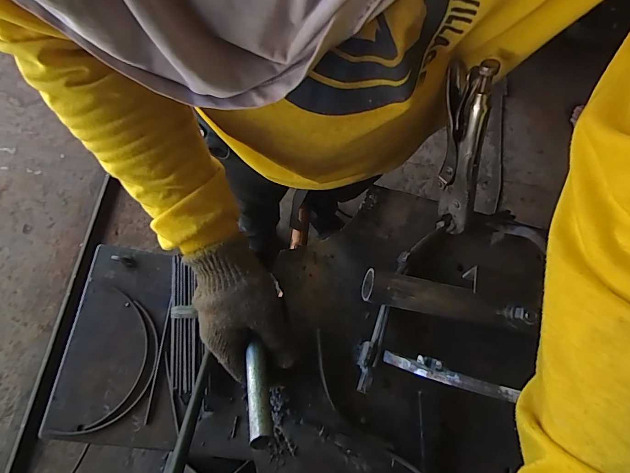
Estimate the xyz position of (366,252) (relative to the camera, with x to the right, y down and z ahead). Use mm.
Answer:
(56, 18, 399)

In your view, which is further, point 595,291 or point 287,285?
point 287,285

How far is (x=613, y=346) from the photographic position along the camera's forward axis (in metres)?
0.199

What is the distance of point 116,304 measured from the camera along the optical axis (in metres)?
0.644

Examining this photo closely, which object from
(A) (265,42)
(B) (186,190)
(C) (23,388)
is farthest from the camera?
(C) (23,388)

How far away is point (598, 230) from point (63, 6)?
1.012 ft

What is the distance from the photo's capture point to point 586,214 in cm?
21.9

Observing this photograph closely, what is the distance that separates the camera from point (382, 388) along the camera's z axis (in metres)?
0.377

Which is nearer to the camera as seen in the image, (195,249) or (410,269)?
(195,249)

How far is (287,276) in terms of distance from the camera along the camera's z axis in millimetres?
382

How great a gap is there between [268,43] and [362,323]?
27.5cm

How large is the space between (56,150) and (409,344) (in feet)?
4.478

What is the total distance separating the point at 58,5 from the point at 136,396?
606 millimetres

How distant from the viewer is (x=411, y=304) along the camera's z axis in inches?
13.87

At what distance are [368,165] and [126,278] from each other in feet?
1.657

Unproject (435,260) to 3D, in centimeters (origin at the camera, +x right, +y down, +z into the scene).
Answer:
(13.3, 2.7, 40.7)

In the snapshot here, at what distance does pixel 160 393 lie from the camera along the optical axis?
0.627m

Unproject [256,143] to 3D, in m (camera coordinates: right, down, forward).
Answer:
(-0.056, -0.089, 0.356)

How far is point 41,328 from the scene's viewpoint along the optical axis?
1090mm

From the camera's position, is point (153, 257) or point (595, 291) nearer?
point (595, 291)

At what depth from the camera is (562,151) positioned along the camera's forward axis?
4.424ft

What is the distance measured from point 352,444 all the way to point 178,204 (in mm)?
279

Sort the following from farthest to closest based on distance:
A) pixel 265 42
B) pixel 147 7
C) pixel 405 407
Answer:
pixel 405 407
pixel 265 42
pixel 147 7
